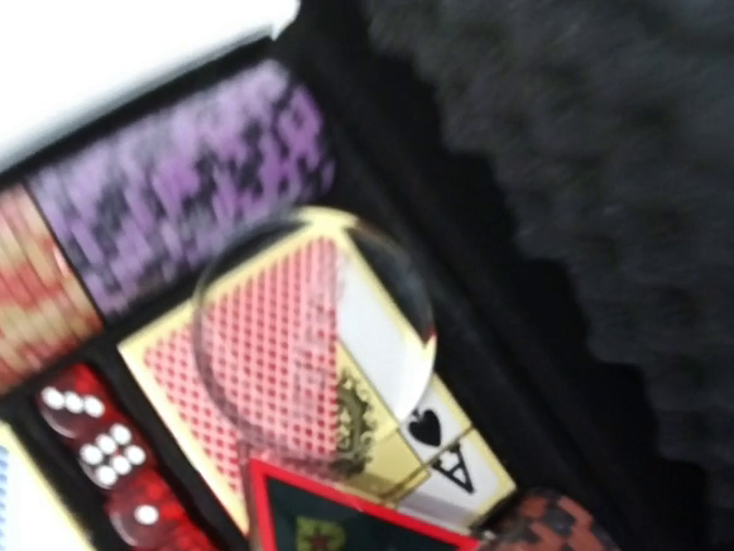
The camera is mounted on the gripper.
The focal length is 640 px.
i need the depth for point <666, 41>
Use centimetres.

Close to 8.7cm.

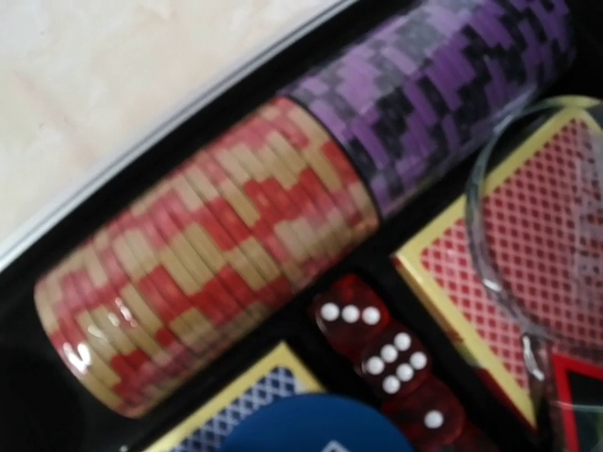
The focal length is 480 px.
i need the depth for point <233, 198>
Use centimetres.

Close to 9.1cm.

